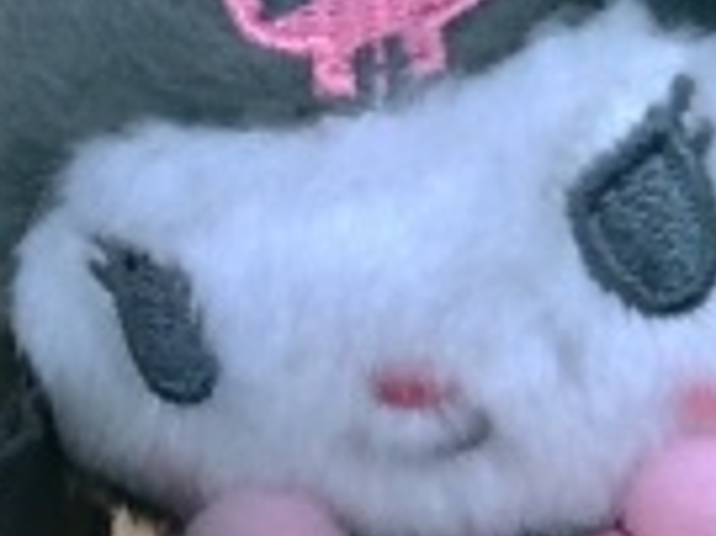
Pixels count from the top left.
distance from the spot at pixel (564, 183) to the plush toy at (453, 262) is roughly 0.8 cm
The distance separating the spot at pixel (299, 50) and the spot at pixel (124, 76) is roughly 1.1 cm.
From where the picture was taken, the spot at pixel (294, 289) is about 6.9 cm away.
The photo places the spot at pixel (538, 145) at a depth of 6.7 cm.
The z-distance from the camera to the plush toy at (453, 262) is 6.8 cm.
